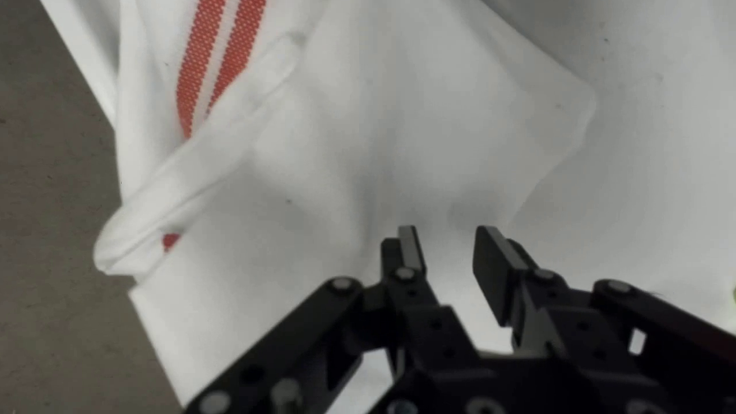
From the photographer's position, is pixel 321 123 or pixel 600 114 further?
pixel 600 114

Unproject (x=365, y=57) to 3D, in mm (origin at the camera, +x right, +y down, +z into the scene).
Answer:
(-1, -65, 185)

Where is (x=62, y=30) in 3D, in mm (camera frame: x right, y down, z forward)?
(-134, -77, 186)

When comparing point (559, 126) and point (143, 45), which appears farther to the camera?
point (559, 126)

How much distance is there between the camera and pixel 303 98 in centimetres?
18.3

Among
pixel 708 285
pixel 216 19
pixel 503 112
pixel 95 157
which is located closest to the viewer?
pixel 216 19

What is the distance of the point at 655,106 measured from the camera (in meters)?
0.227

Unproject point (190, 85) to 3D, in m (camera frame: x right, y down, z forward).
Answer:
(-0.076, -0.052, 0.181)

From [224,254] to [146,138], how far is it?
6.2cm

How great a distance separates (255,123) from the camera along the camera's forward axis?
0.183 meters

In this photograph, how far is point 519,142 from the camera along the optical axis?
21.7 centimetres

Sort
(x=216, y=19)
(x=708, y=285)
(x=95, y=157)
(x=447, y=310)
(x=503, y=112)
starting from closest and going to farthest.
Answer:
(x=447, y=310) → (x=216, y=19) → (x=503, y=112) → (x=708, y=285) → (x=95, y=157)

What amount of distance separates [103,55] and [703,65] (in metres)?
0.299

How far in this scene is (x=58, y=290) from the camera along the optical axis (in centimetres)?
100.6

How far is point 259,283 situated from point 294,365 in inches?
4.44

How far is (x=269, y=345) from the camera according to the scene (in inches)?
3.72

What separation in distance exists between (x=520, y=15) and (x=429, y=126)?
0.074m

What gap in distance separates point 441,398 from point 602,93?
0.208 metres

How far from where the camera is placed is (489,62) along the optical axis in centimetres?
20.3

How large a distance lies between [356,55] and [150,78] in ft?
0.304

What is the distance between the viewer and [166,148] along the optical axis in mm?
193

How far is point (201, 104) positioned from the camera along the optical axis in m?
0.183

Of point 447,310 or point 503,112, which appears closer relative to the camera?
point 447,310
